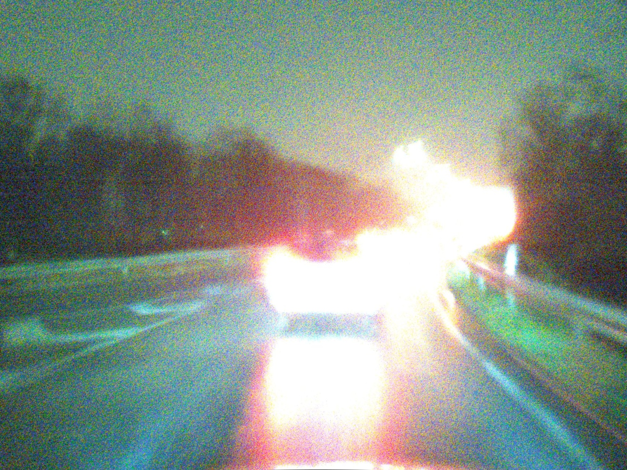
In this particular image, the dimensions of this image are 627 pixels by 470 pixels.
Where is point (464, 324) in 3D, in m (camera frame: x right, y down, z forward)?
(2.55, 1.45, 10.71)

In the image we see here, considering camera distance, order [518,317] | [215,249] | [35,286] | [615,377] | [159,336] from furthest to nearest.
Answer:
[215,249] → [35,286] → [518,317] → [159,336] → [615,377]

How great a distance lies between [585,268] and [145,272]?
1564 centimetres

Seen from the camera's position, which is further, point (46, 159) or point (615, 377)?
point (46, 159)

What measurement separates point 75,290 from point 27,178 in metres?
32.4

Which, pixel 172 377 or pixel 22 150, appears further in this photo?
pixel 22 150

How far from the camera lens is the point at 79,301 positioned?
1502cm

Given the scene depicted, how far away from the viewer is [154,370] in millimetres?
7158

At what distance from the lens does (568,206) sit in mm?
23532

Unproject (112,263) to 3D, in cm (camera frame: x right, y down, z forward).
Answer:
(-678, 90, 2134)

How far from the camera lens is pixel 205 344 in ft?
29.0

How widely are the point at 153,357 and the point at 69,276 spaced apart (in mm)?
12761

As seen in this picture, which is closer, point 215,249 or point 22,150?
point 215,249

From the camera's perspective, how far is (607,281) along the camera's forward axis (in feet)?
36.8

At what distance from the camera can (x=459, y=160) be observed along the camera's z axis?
59439 millimetres

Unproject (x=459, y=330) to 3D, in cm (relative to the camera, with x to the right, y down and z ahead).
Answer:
(235, 146, 1018)

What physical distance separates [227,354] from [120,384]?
174 cm

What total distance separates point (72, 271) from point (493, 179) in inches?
1835

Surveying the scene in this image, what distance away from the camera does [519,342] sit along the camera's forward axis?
8660mm

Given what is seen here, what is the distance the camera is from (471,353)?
814cm

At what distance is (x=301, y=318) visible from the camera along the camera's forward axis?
384 inches

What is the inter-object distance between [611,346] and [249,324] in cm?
545

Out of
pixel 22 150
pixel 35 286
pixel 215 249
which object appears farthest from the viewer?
pixel 22 150
